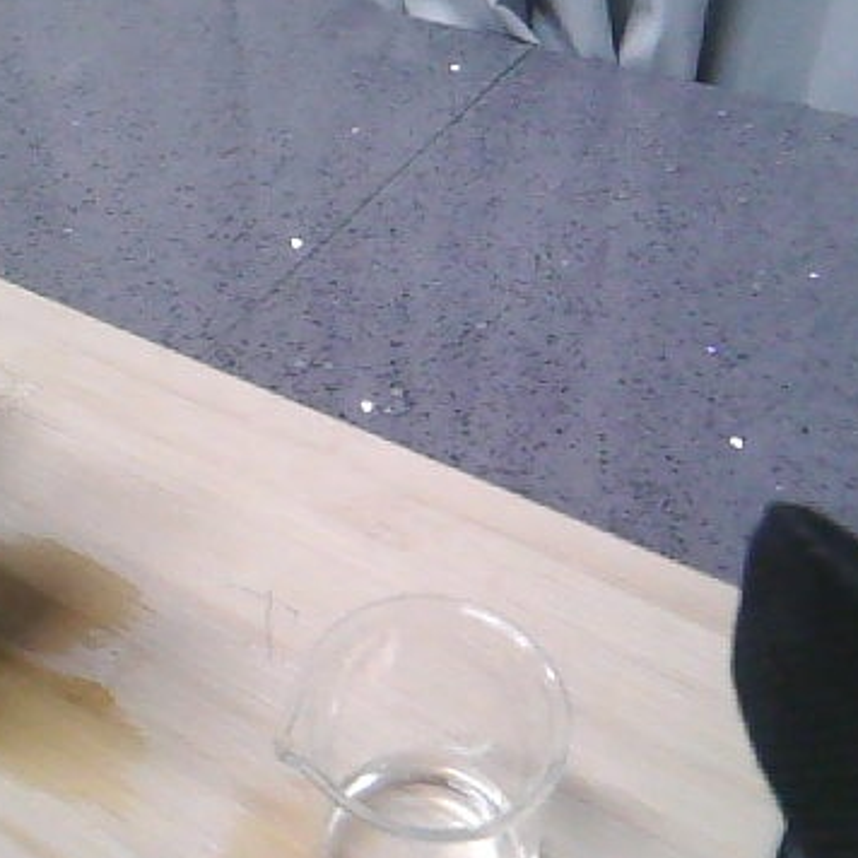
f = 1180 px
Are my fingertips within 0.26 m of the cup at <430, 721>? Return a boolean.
true
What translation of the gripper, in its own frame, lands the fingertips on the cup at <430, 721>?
1.5 cm right; 9.6 cm down; 9.2 cm forward
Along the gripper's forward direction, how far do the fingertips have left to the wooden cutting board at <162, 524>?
about 18.5 cm
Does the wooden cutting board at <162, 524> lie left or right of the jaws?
left
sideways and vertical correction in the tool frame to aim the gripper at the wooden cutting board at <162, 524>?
5.3 cm left; 10.8 cm down
